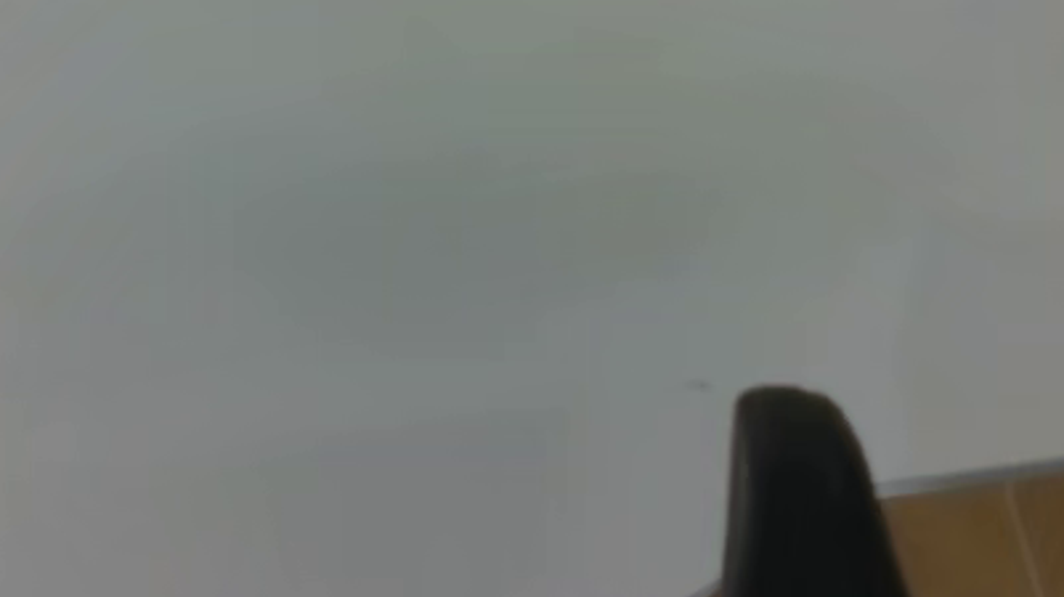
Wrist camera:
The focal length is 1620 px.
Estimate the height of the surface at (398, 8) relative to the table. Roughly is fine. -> 0 centimeters
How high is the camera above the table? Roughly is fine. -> 45 centimeters
